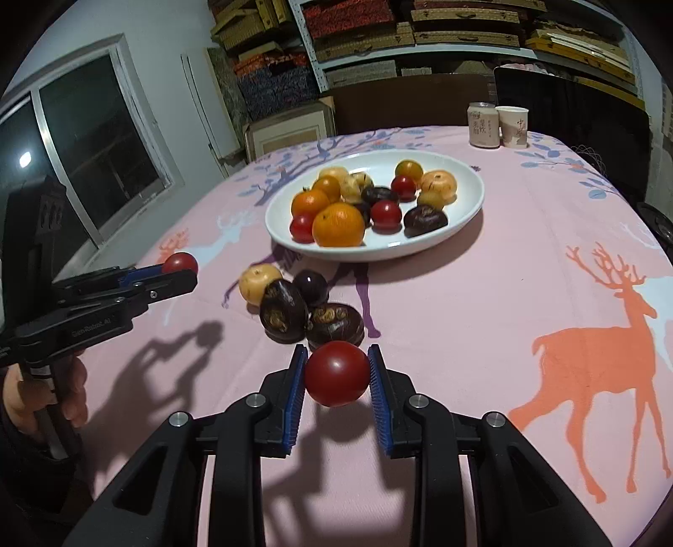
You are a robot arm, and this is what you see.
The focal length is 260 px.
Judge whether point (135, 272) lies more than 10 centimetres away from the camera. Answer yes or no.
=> Yes.
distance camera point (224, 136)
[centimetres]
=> Somewhere near 137.7 centimetres.
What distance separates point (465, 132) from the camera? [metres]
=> Roughly 0.469 metres from the viewpoint.
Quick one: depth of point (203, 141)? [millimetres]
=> It's roughly 1253 millimetres from the lens.
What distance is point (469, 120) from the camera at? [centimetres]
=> The camera is 38.8 centimetres from point (469, 120).
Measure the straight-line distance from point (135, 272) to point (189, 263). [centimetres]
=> Around 5.1 centimetres.
